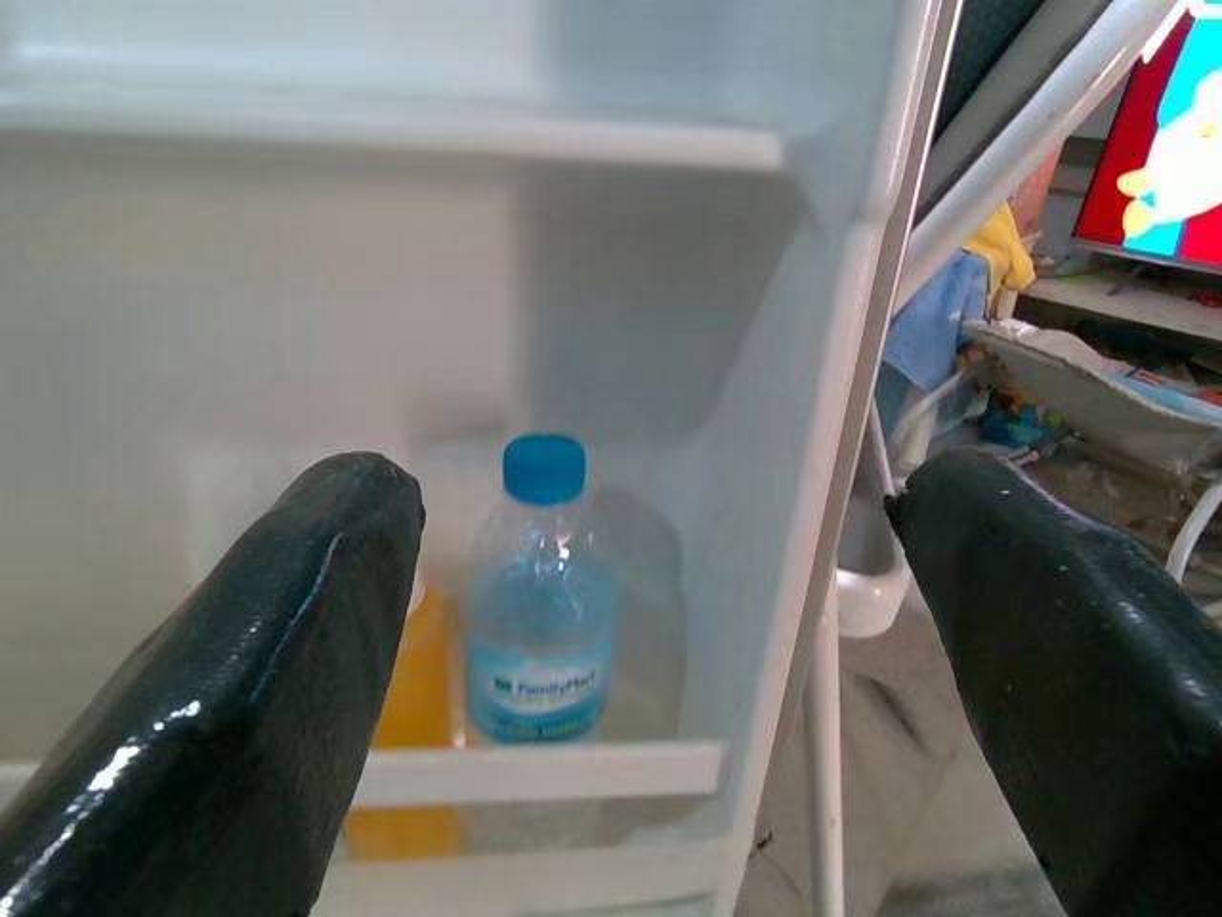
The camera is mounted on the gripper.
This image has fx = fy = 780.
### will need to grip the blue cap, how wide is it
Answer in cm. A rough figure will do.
3 cm

